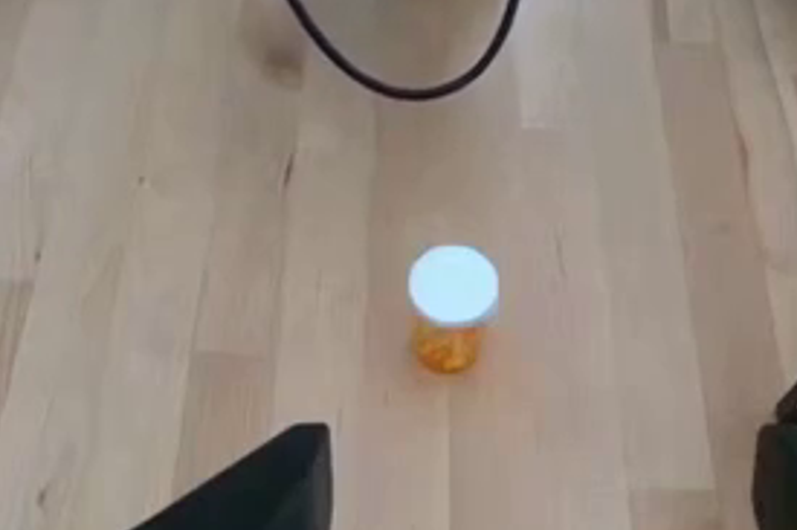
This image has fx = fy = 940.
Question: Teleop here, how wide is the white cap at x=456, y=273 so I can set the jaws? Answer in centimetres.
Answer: 4.4cm

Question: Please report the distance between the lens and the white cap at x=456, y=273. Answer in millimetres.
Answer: 475mm

